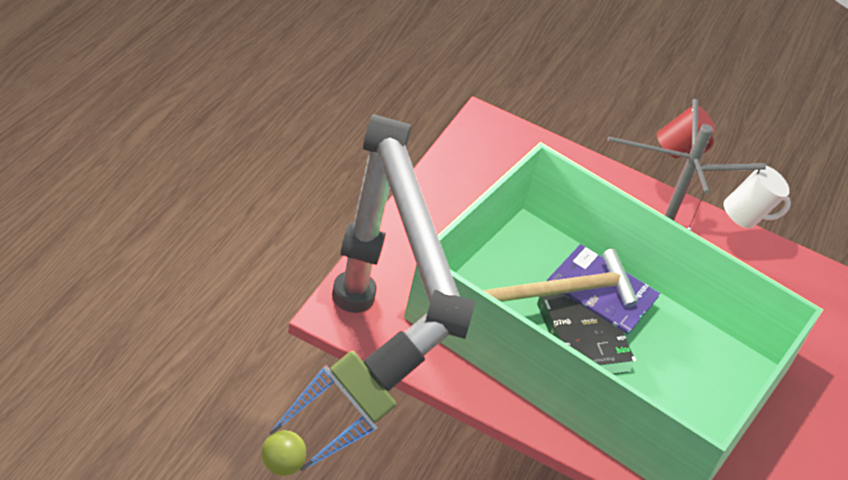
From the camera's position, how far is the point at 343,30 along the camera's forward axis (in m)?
3.985

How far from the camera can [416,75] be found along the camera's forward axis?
3.894m

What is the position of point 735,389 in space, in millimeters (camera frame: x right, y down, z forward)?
(562, 270, 2371)

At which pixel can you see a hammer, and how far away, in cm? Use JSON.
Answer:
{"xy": [574, 284], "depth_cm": 236.3}

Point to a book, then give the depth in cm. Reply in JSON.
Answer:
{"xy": [604, 296], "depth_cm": 241.8}

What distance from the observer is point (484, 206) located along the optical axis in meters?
2.386

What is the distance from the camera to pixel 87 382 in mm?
2954

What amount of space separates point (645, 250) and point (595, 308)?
16.7cm

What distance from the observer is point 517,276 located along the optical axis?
2476 millimetres

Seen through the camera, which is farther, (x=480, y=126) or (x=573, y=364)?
(x=480, y=126)

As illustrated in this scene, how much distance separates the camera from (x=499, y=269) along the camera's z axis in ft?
8.141

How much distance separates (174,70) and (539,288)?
176.7 cm

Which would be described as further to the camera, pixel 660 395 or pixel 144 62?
pixel 144 62

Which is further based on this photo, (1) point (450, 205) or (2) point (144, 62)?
(2) point (144, 62)

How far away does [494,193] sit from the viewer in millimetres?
2394

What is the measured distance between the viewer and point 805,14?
4.457 m

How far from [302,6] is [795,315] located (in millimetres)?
2159

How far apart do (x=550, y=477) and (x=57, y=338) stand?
1.174 meters

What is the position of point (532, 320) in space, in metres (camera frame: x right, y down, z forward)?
(0.199, 0.147, 2.406)
